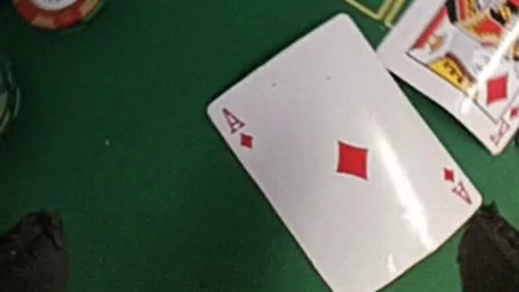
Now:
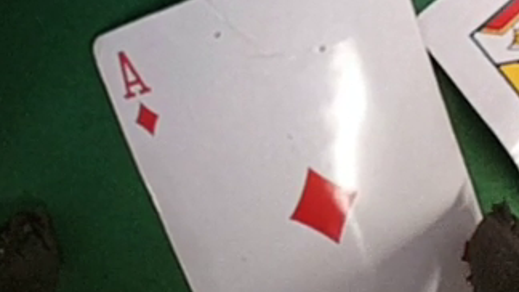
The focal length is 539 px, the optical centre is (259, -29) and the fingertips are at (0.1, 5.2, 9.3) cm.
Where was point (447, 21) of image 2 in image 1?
[392, 50]
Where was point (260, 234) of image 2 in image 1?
[322, 187]
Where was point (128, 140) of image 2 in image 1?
[237, 155]
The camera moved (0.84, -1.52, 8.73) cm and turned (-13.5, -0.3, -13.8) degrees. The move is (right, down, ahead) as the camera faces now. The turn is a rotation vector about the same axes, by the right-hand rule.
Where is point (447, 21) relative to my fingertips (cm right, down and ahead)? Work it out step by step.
In image 1: (392, 50)
Lens distortion: small
With the camera's turn undone = (392, 50) rotated by (13.5, 0.3, 13.8) degrees = (386, -47)
Parallax in y = -47 - 21 = -68 px
Pixels from centre = -47 - (-29) = -18 px
Depth = (focal length · move down - pixels from centre · move ahead) / parallax = (539 · (-1.52) - (-18) · 8.73) / (-68) = (-819.28 - (-157.14)) / (-68) = -662.14 / (-68) = 9.7 cm
Right of the camera ≈ 3.6 cm
Down from the camera ≈ 0.9 cm
From the fingertips = (right, down, depth) - fingertips = (3.6, 0.9, 9.7) - (0.1, 5.2, 9.3) = (3.5, -4.3, 0.4) cm
Between the fingers? no
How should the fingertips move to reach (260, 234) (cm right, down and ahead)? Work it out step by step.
In image 1: (322, 187)
Lens distortion: significant, but it mostly cancels in the depth
With the camera's turn undone = (322, 187) rotated by (13.5, 0.3, 13.8) degrees = (285, 59)
Parallax in y = 59 - 234 = -175 px
Pixels from centre = 59 - (-29) = 88 px
Depth = (focal length · move down - pixels from centre · move ahead) / parallax = (539 · (-1.52) - 88 · 8.73) / (-175) = (-819.28 - 768.24) / (-175) = -1587.52 / (-175) = 9.1 cm
Right of the camera ≈ 0.0 cm
Down from the camera ≈ 4.8 cm
From the fingertips = (right, down, depth) - fingertips = (0.0, 4.8, 9.1) - (0.1, 5.2, 9.3) = (-0.1, -0.4, -0.2) cm
Between the fingers? yes
